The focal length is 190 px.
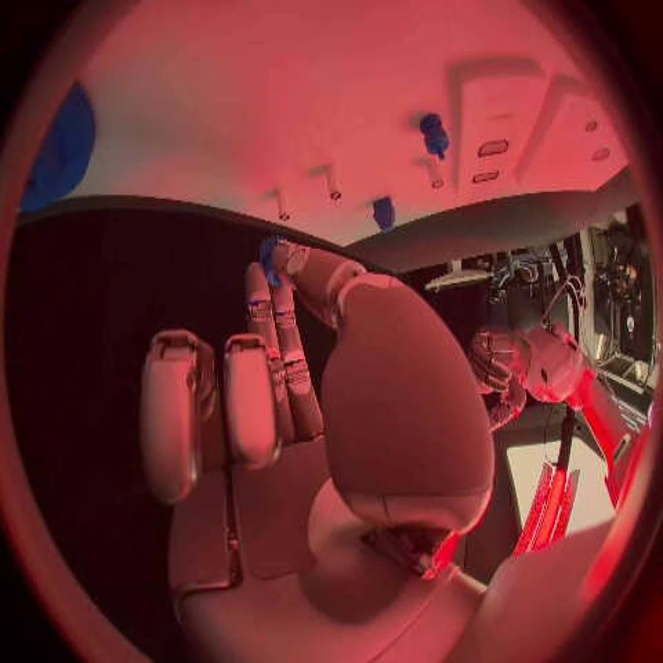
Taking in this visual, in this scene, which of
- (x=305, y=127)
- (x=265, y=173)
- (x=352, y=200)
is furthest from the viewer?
(x=352, y=200)

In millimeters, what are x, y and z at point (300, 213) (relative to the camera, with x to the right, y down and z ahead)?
(-25, -88, 159)

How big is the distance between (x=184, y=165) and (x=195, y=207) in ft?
0.134

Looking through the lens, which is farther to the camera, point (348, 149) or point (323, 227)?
point (323, 227)

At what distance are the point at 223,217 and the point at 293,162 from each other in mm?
70

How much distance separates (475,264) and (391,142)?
5.243ft

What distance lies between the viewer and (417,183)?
0.132 meters

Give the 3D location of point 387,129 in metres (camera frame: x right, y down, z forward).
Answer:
(0.034, -0.092, 0.079)

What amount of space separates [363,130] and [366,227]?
13.8 cm

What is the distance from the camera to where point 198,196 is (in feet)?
0.319

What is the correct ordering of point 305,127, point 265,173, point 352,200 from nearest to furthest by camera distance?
point 305,127 → point 265,173 → point 352,200

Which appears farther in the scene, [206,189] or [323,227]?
[323,227]

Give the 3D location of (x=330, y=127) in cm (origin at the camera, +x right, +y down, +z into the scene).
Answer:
(0.2, -8.7, 7.6)

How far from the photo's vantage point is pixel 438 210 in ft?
0.595

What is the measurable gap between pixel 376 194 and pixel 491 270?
152.8cm

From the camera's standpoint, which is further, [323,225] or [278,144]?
[323,225]

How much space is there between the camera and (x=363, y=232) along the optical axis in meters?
0.231

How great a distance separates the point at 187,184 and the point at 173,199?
18 mm

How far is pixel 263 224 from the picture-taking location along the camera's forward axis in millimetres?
160

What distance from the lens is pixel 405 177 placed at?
12.5cm

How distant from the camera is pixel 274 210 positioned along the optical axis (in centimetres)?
14.4

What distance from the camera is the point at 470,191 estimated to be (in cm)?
13.0

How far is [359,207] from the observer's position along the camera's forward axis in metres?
0.167
